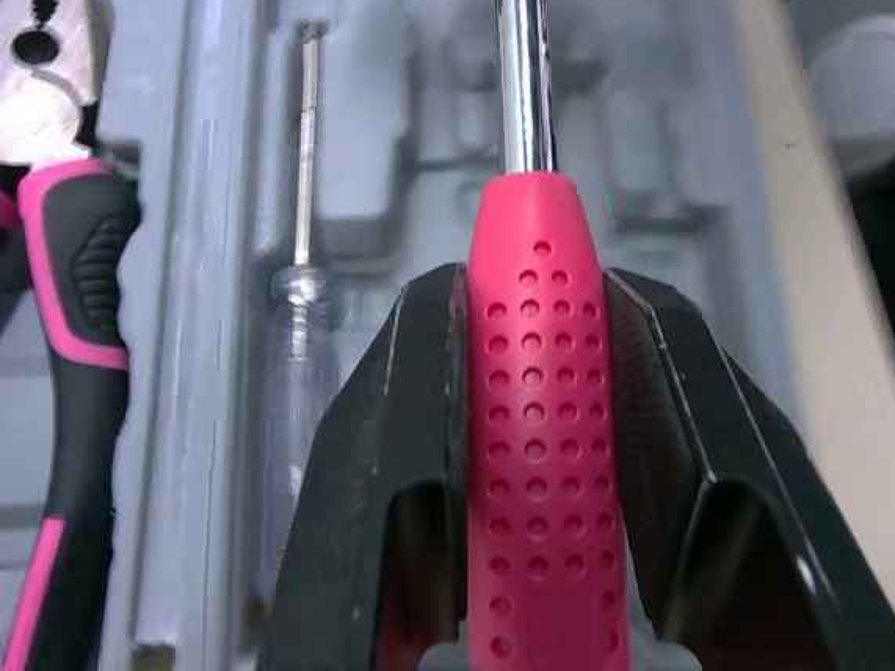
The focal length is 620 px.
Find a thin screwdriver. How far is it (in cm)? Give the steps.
Position in the image: (301, 380)
Edge pixels: (274, 311), (329, 315)
Size in the image = √((329 − 274)² + (315 − 311)²) = 55 px
True size ≈ 1.2 cm
Distance = focal length × true size / size in the image = 620 × 1.2 / 55 = 13.5 cm
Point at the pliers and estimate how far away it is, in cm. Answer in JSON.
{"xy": [79, 209], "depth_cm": 12.1}
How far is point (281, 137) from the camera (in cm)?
13.1
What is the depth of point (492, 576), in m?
0.078
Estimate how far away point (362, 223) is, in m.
0.132
